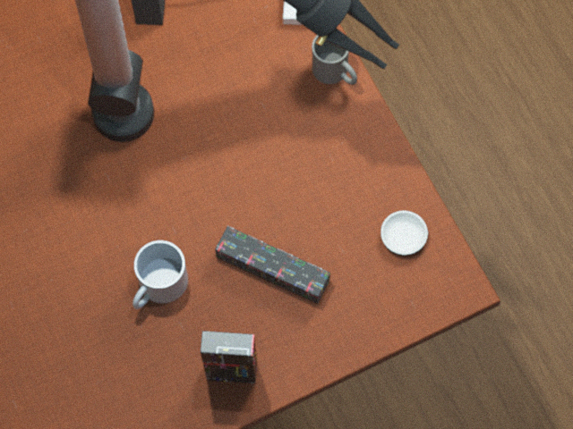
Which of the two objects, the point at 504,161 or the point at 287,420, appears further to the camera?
the point at 504,161

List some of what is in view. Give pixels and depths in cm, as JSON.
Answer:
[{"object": "mug", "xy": [331, 63], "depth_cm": 274.7}]

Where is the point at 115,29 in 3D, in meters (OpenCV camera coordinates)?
(-0.273, -0.295, 2.457)

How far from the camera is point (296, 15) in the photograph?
7.976 feet

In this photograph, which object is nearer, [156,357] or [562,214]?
[156,357]

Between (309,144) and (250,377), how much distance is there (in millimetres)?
459

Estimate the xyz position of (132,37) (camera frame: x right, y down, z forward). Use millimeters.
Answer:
(-286, -329, 2863)

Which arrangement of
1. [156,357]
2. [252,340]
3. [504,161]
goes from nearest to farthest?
1. [252,340]
2. [156,357]
3. [504,161]

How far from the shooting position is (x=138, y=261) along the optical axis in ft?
8.630

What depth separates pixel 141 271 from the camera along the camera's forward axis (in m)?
2.676

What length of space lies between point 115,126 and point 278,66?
324 millimetres

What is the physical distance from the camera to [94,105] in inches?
105.12

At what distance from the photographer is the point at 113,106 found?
266.6 centimetres

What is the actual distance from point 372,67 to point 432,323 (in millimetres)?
1106

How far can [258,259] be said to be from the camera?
8.718 feet

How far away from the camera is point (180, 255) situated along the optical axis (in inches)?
103.38

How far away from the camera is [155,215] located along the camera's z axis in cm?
273.4

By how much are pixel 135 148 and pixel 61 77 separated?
20.3cm
